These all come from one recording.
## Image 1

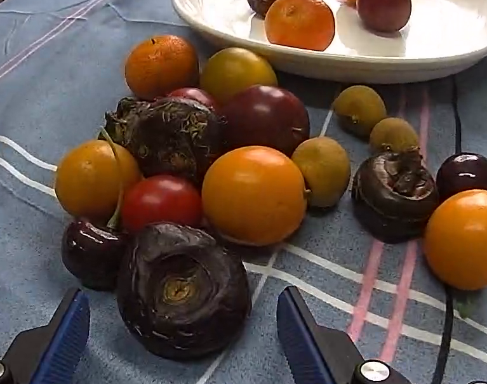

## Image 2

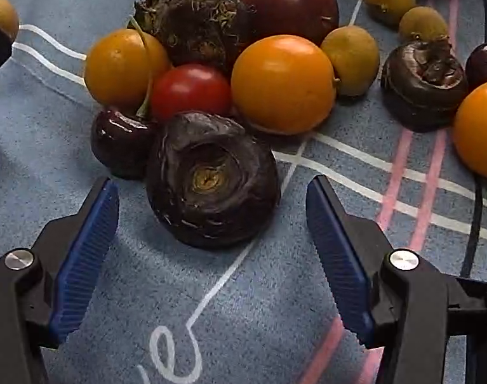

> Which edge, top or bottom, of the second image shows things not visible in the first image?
Bottom
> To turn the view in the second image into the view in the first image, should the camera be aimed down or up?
Up
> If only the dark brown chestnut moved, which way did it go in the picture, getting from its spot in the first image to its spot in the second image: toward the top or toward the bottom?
Toward the top
